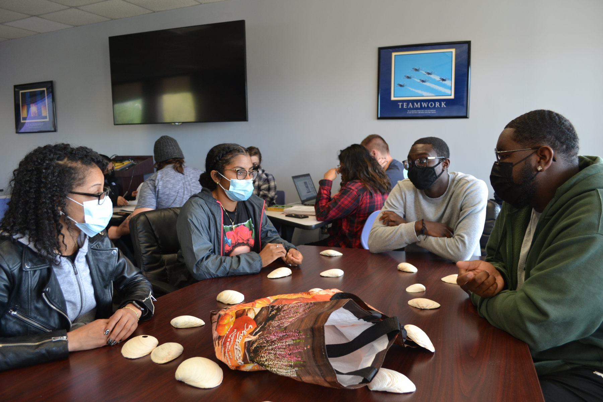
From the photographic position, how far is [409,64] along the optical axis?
3926mm

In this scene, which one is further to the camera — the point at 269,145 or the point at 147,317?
the point at 269,145

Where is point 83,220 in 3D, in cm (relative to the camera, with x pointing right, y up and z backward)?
(-66, -6, -123)

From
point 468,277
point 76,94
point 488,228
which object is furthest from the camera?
point 76,94

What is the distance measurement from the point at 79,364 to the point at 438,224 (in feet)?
4.99

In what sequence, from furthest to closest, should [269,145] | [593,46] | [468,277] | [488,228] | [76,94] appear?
[76,94] → [269,145] → [593,46] → [488,228] → [468,277]

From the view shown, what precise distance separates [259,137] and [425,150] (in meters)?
3.05

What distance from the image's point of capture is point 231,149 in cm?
196

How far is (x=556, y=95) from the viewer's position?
3541 mm

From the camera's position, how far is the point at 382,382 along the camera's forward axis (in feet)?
2.64

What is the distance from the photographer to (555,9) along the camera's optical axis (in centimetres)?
345

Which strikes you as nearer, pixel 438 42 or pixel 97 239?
pixel 97 239

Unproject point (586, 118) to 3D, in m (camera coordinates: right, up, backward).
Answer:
(2.45, 0.71, -3.48)

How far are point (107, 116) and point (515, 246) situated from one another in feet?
18.4

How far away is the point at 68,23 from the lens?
5.43 metres

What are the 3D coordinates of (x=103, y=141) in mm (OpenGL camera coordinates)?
(-2779, 834, -5672)

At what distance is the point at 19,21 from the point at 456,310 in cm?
647

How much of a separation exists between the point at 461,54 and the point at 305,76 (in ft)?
5.24

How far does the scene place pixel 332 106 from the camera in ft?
14.3

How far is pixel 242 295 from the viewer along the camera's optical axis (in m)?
1.30

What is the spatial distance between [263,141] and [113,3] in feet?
7.70

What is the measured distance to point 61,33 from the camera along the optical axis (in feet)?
18.8
